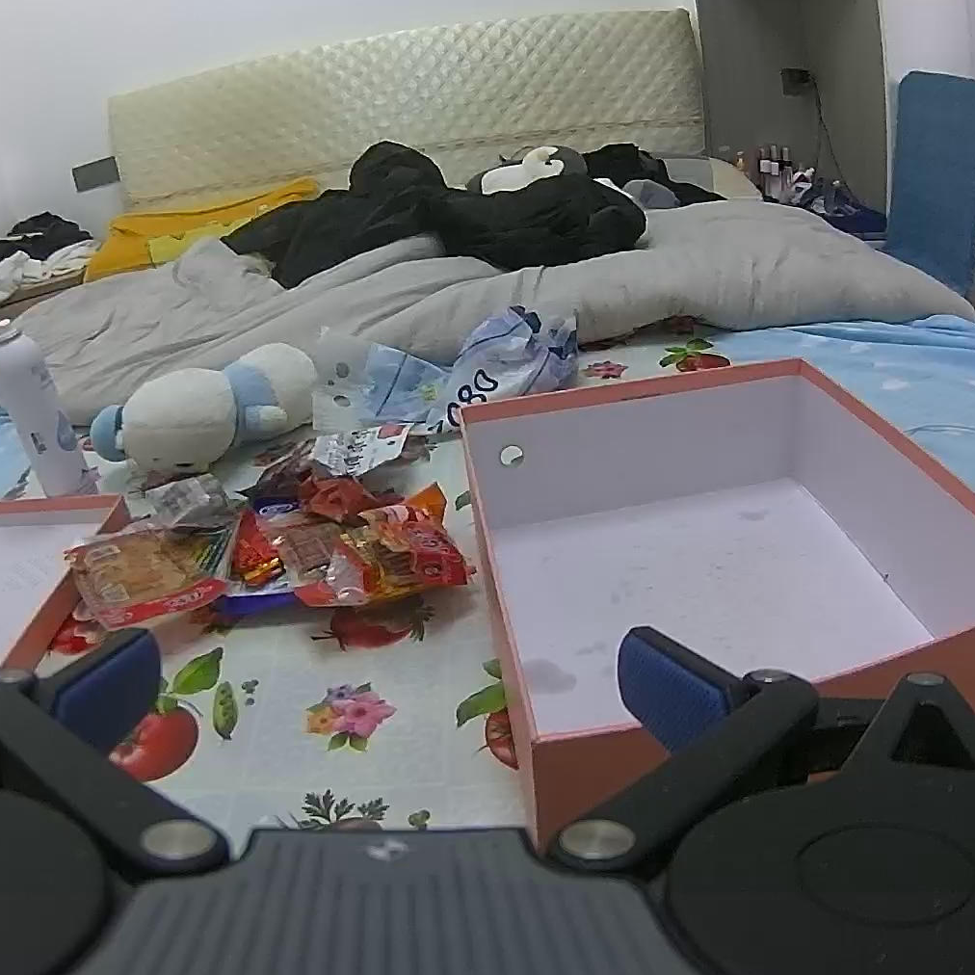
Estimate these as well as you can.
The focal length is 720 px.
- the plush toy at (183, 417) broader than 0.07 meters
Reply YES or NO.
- YES.
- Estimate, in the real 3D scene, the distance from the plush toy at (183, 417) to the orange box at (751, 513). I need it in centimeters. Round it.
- Approx. 55 centimeters.
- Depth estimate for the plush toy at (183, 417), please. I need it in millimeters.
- Approx. 716 millimeters.
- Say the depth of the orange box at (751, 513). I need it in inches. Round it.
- Approx. 22 inches.
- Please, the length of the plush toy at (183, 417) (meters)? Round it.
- Approx. 0.26 meters.
